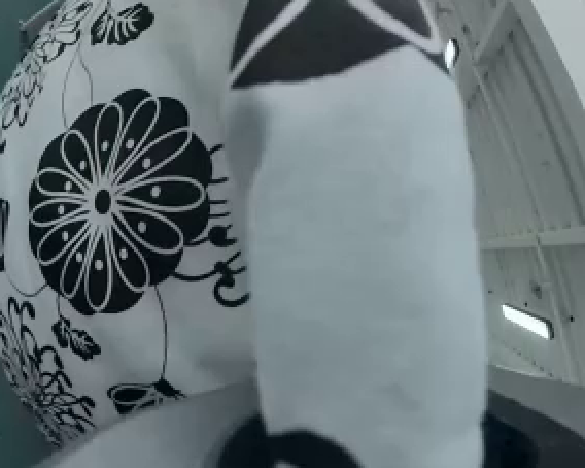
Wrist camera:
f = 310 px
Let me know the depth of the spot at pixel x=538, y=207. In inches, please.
Estimated at 79.5 in.

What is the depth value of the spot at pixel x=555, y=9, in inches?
It's 47.8 in away.

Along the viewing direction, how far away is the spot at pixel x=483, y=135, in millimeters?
The depth is 2708 mm.

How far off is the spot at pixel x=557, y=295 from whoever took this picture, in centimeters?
I'd say 209.0 cm.

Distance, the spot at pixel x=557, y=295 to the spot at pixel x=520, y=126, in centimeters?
Approximately 158.3 cm.

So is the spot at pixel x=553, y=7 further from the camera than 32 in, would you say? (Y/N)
Y.

